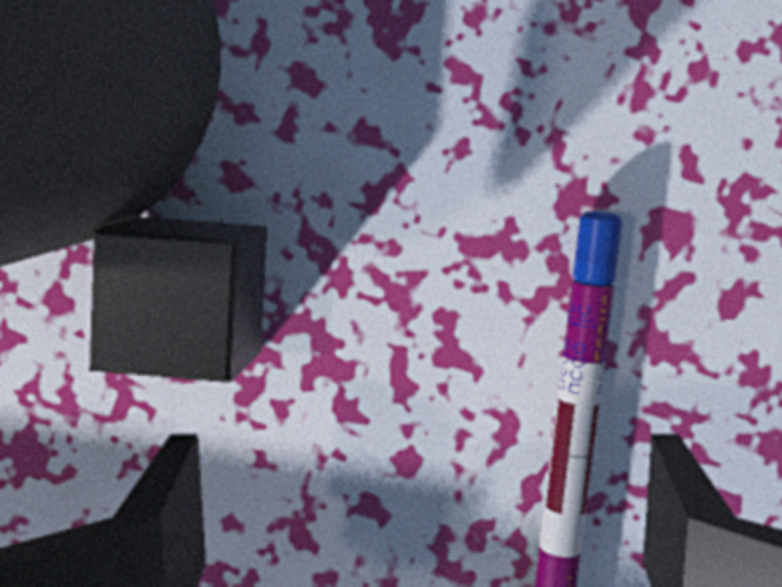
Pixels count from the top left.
For the arm to point straight at the cube, its up/down shift in the gripper's own frame is 0.03 m up.
To center on the cube, the arm must translate left.
Using the gripper's own axes, the move from the fingertips to the pen is 0.03 m to the right, 0.01 m up and 0.02 m forward.
The sideways and vertical offset from the gripper's axis to point column 336, row 43 is 0.02 m to the left and 0.07 m up.
In the end effector frame, the vertical misalignment between the approach axis and point column 708, row 198 is 0.04 m up.
I need to move sideways to line up with point column 708, row 198, and the move is 0.05 m to the right.
Ignoring sideways offset, point column 708, row 198 is ahead of the fingertips along the tool axis by 0.04 m.
Judging by eye, point column 336, row 43 is 0.18 m from the camera.
